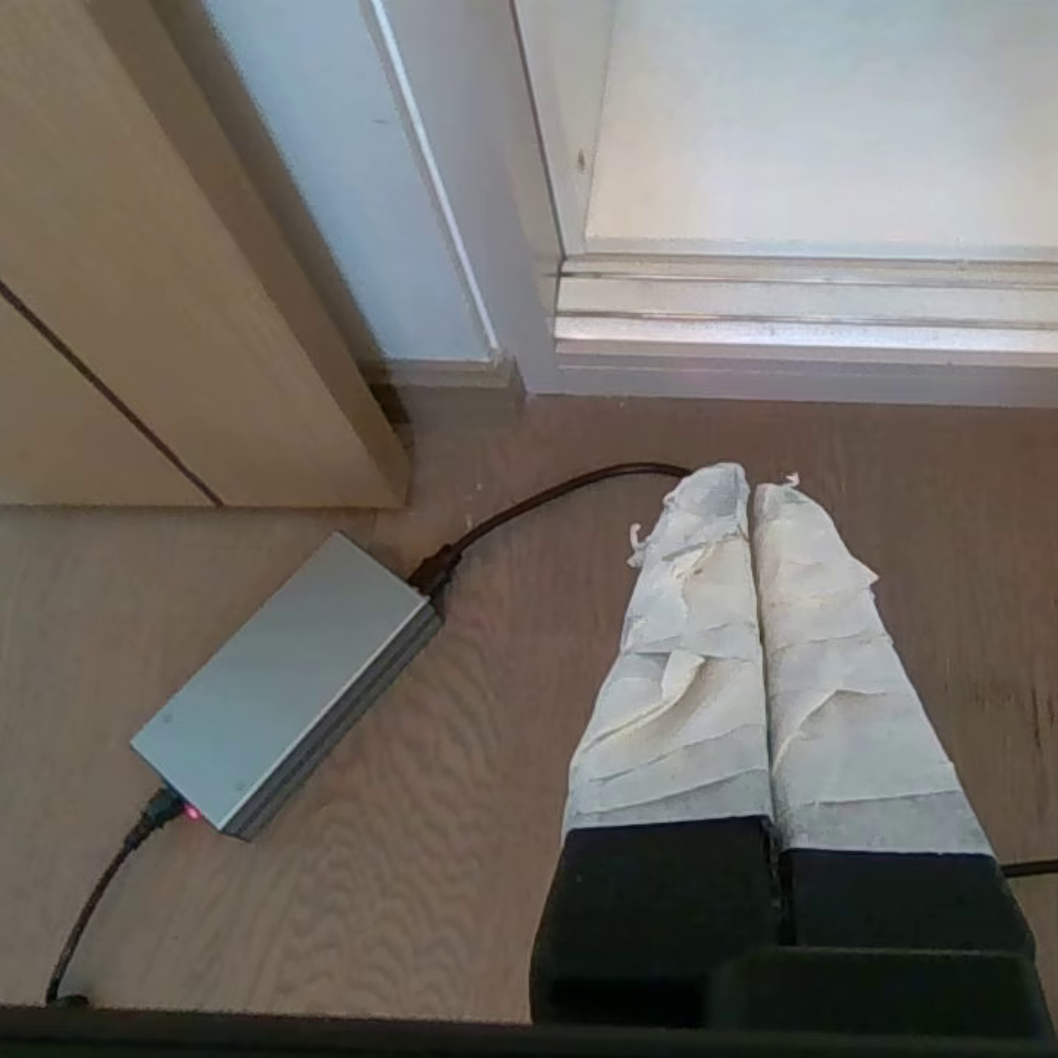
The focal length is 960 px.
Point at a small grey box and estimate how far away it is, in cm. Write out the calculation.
Location: (253, 722)
Edge pixels: (184, 796), (394, 576)
Span in the image = sqrt((394 - 184)^2 + (796 - 576)^2) = 304 px
True span ≈ 20.7 cm
Depth = focal length * true span / span in the image = 960 * 20.7 / 304 = 65.4 cm
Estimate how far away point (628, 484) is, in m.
0.816
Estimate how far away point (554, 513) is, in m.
0.804
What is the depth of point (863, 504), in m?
0.798
